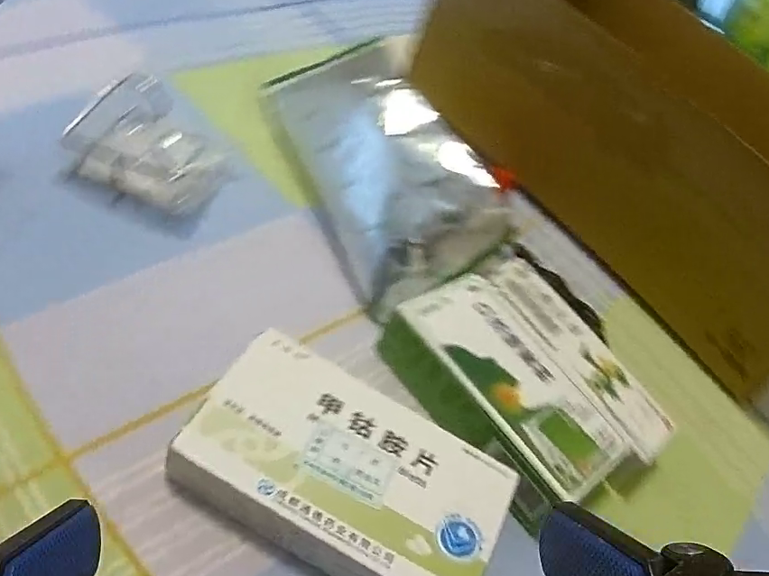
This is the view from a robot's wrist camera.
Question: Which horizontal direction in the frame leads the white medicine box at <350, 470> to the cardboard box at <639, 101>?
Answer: right

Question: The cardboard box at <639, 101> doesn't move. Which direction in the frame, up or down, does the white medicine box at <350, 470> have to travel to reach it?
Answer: up

